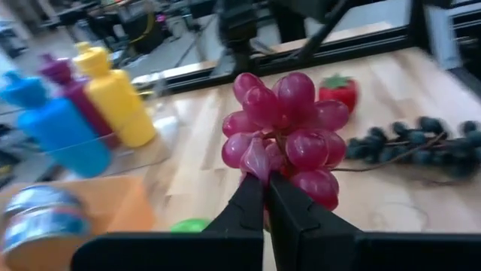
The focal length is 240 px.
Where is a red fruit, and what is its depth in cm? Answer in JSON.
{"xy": [338, 89], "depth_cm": 34.9}
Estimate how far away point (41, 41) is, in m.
4.189
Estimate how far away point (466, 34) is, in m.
0.472
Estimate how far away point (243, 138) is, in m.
0.118
